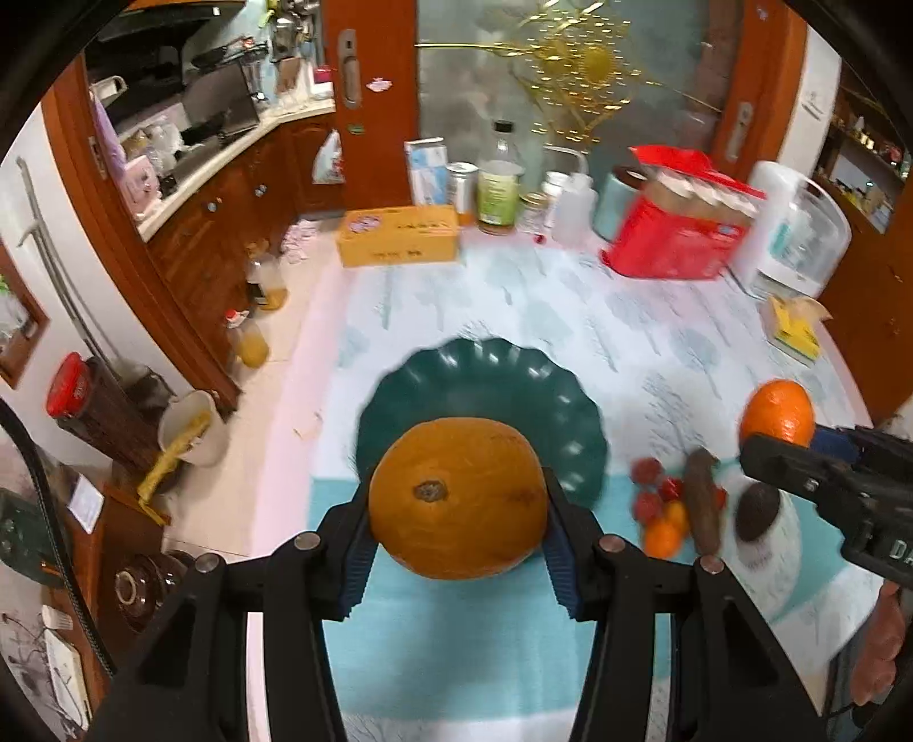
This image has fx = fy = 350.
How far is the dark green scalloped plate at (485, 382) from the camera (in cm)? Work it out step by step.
True size: about 23.8 cm
Edge pixels: (365, 403), (603, 429)
Size in the image = sqrt((603 - 365)^2 + (429 - 403)^2) = 239 px
Distance from the camera = focal length * true size / size in the image = 350 * 23.8 / 239 = 34.9 cm
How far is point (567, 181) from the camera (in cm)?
47.7
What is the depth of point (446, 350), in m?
0.377
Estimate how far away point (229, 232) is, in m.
1.134
